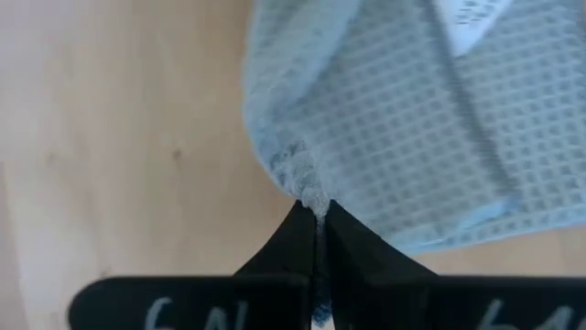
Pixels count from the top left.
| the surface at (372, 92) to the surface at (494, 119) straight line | 59 millimetres |
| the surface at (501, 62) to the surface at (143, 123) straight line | 182 millimetres |
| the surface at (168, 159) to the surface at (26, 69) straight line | 94 millimetres |
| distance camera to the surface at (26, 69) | 161 millimetres |
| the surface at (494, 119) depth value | 140 millimetres |
